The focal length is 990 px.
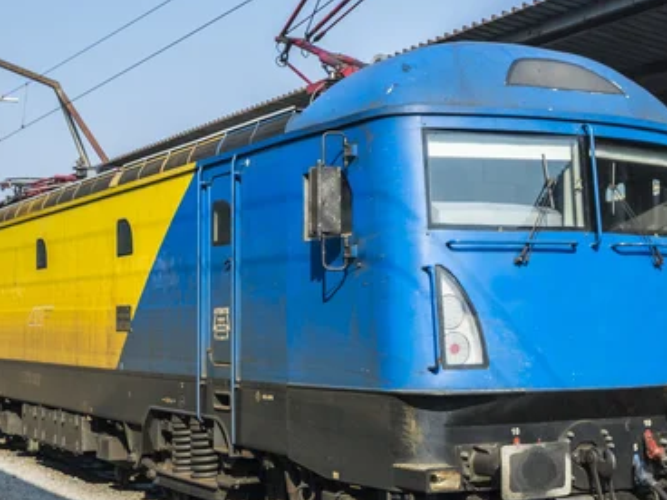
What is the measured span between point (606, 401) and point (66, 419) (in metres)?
7.09

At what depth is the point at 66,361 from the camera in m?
11.2

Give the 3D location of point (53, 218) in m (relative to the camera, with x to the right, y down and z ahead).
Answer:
(-3.33, -0.38, 11.60)

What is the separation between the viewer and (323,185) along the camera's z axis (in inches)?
253

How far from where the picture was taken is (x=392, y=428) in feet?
19.9

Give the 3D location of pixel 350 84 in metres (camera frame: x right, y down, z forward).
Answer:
(0.12, -1.17, 7.00)

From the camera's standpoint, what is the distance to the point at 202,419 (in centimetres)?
823

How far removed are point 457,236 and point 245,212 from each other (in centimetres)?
223

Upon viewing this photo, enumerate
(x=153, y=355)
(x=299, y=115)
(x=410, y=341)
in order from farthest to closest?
(x=153, y=355), (x=299, y=115), (x=410, y=341)

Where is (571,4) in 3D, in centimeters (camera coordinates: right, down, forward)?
(224, -232, 948)

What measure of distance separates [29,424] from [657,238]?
346 inches

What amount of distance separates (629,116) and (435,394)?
96.5 inches

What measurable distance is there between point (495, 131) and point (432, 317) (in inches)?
51.7

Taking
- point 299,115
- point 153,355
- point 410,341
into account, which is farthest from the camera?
point 153,355

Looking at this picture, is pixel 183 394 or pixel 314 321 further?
pixel 183 394

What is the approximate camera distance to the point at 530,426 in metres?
6.15

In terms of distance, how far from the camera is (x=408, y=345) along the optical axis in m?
6.04

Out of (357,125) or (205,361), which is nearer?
(357,125)

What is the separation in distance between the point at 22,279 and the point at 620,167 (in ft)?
27.4

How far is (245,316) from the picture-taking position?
7726mm

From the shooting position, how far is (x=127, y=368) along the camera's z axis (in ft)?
31.6

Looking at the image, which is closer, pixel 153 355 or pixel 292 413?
pixel 292 413

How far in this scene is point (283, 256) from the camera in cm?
730
